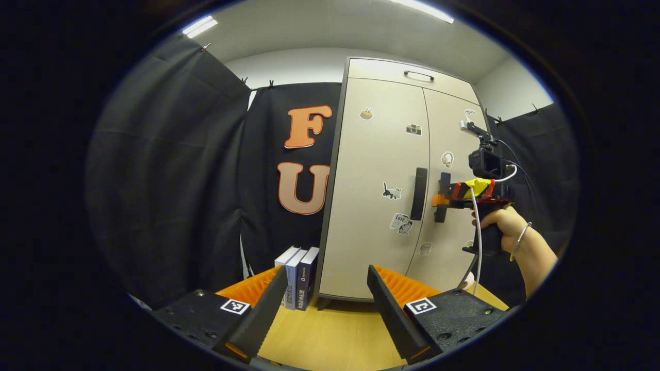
<question>I'd like the distance from the camera to the spot at 286,303.
[1] 20.1 in
[2] 4.4 in
[3] 9.4 in</question>
<answer>1</answer>
<question>what is distance of the spot at 343,157 to the camera
[1] 6.0 in
[2] 17.3 in
[3] 10.2 in</question>
<answer>2</answer>
<question>Range to the spot at 219,179?
[1] 31.1 in
[2] 69.6 in
[3] 20.7 in
[4] 46.5 in</question>
<answer>1</answer>
<question>Need depth of the spot at 281,134 from the camera.
[1] 36.5 in
[2] 61.3 in</question>
<answer>1</answer>
<question>What's nearer the camera in this picture, the spot at 381,120 or the spot at 203,165?
[1] the spot at 203,165
[2] the spot at 381,120</question>
<answer>2</answer>
